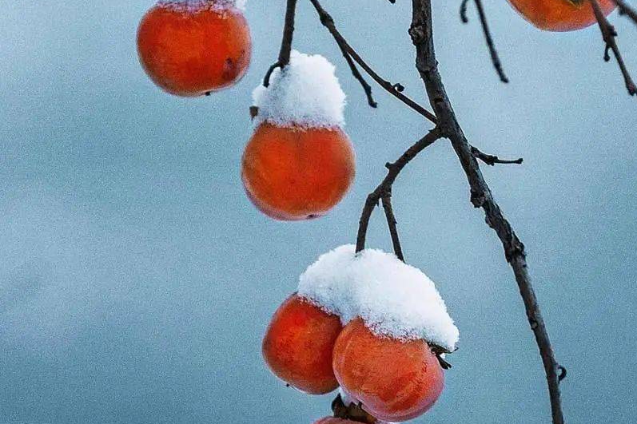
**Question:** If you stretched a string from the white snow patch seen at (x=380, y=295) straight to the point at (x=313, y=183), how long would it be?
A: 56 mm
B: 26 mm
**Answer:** A: 56 mm

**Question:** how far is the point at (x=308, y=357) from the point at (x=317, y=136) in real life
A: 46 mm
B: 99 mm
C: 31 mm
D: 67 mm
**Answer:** B: 99 mm

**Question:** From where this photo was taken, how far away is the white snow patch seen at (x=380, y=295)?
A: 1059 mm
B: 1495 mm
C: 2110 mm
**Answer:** A: 1059 mm

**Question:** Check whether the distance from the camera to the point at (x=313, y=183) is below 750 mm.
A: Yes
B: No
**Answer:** B: No

